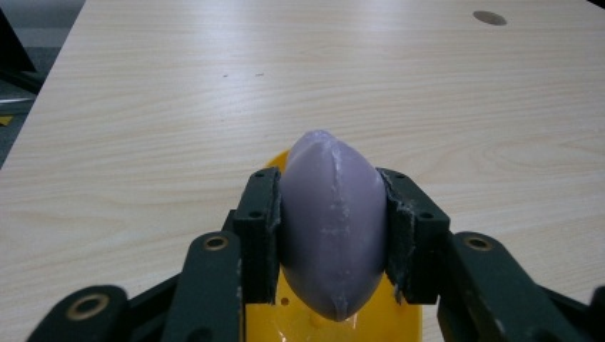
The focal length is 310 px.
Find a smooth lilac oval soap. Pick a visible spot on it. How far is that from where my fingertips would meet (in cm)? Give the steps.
Where the fingertips would meet: at (329, 191), depth ≈ 11.4 cm
Smooth lilac oval soap: at (333, 234), depth ≈ 7.7 cm
Forward = object depth − fingertip depth = 7.7 − 11.4 = -3.7 cm
Right of the fingertips ≈ -0.2 cm
Down from the fingertips ≈ 0.8 cm
Distance = √(forward² + right² + down²) = √((-3.7)² + (-0.2)² + 0.8²) = 3.8 cm
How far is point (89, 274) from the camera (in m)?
0.171
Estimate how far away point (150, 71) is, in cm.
29.9
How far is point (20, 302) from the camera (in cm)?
15.9
